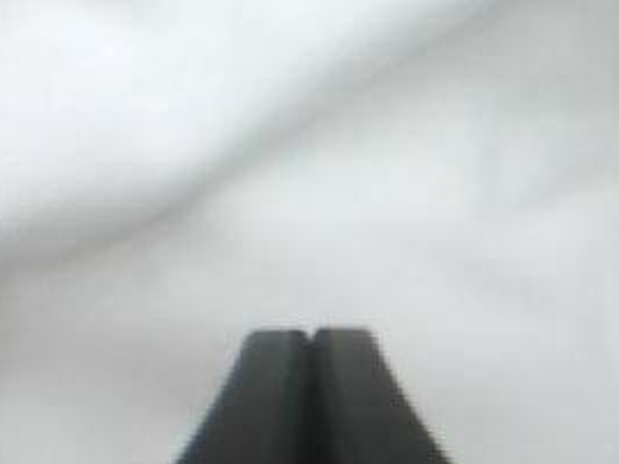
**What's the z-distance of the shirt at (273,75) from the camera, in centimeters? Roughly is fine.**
19

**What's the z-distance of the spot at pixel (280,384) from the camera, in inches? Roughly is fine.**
4

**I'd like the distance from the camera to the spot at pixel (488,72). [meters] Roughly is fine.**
0.21

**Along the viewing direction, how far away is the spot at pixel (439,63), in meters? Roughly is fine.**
0.20

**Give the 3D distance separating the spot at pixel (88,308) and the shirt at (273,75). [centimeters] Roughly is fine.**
5

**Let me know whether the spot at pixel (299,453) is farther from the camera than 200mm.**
No.

